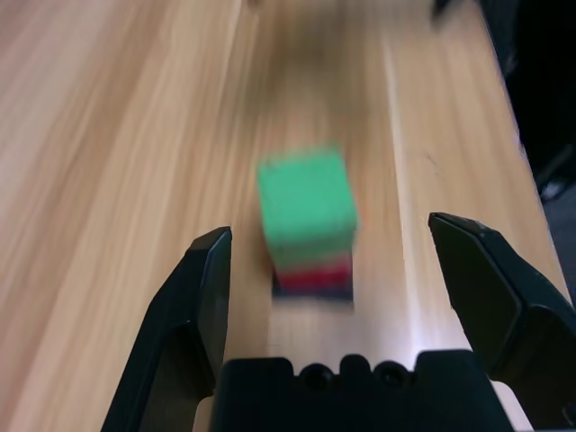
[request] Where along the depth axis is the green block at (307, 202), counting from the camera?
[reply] 16.5 centimeters
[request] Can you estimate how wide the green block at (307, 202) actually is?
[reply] 4.2 centimeters
